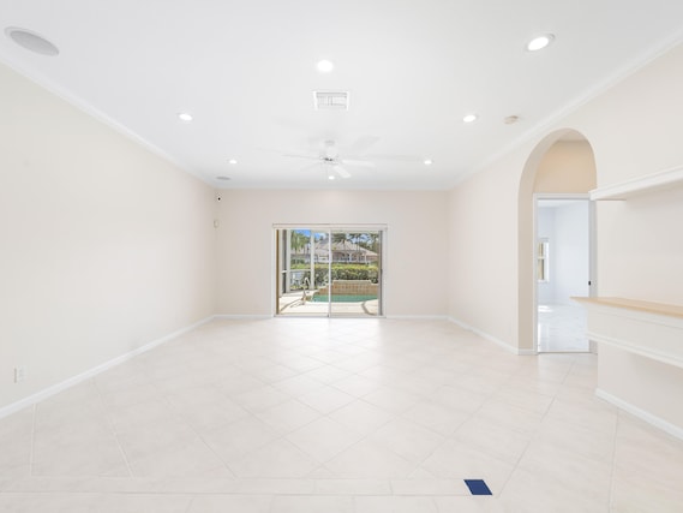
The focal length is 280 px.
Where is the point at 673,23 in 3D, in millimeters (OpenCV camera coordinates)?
(2191, -1534, 1892)

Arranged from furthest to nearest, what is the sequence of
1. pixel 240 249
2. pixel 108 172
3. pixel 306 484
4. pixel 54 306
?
1. pixel 240 249
2. pixel 108 172
3. pixel 54 306
4. pixel 306 484

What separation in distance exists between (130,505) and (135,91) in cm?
317

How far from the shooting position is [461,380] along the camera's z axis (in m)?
3.03

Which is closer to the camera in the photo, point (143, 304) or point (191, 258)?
point (143, 304)

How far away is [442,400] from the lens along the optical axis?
259cm

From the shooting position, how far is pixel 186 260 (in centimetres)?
483

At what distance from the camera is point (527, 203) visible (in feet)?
12.3

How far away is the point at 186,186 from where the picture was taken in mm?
4827

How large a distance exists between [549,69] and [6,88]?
172 inches

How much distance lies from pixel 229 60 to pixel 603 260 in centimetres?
366

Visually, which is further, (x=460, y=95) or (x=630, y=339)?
(x=460, y=95)

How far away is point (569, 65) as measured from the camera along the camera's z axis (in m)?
2.27

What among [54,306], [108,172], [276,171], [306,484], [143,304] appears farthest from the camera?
[276,171]

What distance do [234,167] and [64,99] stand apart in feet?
7.44

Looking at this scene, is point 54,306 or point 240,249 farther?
point 240,249

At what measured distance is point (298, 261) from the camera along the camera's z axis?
7.22 m

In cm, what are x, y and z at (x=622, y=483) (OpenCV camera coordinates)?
(160, 130, 163)

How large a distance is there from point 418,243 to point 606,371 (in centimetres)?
387

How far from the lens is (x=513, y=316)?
388 centimetres

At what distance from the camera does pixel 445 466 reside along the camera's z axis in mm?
1765

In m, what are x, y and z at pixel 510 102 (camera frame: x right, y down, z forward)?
(1.67, -1.51, 2.81)

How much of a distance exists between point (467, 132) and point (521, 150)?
798mm
